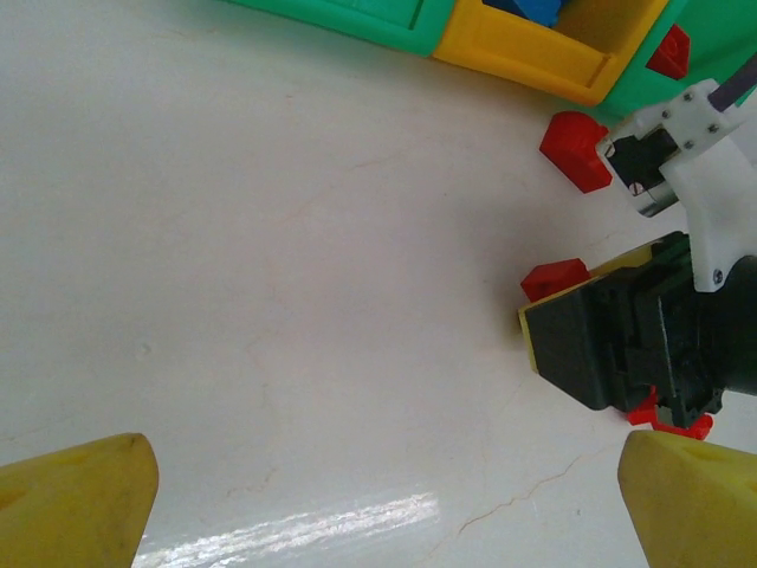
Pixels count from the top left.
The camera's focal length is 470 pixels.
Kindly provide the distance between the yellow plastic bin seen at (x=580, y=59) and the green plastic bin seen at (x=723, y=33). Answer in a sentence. It's about 0.153 m.
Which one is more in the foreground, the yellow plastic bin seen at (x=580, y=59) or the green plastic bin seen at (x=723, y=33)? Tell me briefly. Looks like the yellow plastic bin.
